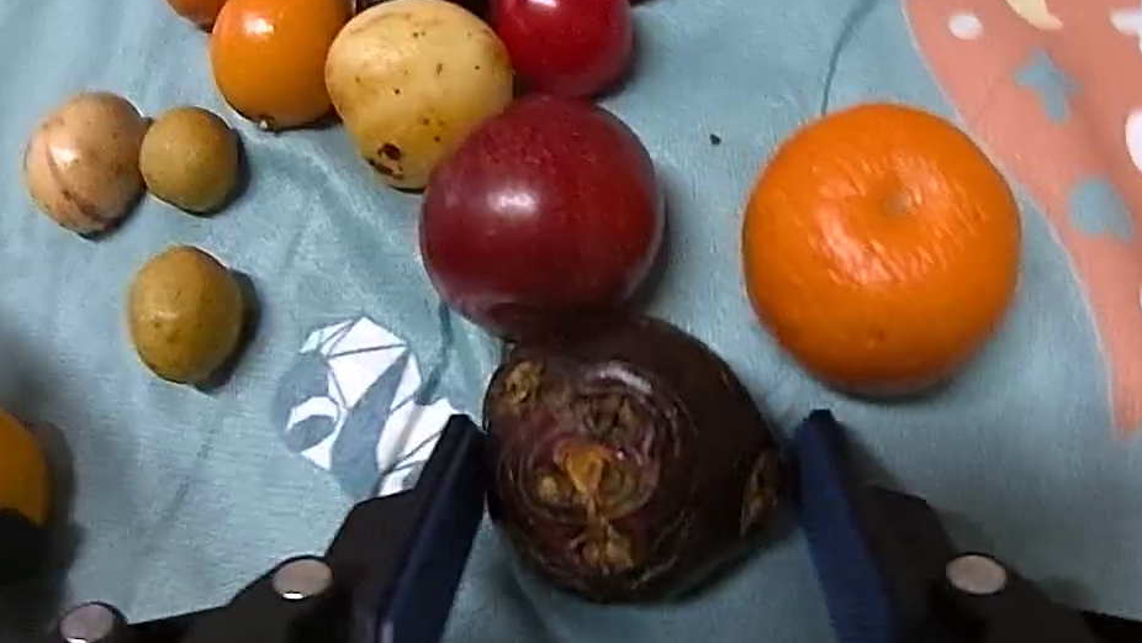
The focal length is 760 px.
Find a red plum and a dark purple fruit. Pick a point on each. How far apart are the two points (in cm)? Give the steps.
Red plum: at (540, 212), depth ≈ 11.2 cm
Dark purple fruit: at (630, 457), depth ≈ 10.4 cm
Gap in the image plane ≈ 3.7 cm
Depth gap = 11.2 - 10.4 = 0.8 cm
Total distance = √(gap in the image plane² + depth gap²) = √(3.7² + 0.8²) = 3.8 cm
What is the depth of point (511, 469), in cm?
10.9
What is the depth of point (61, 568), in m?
0.126
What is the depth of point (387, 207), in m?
0.151
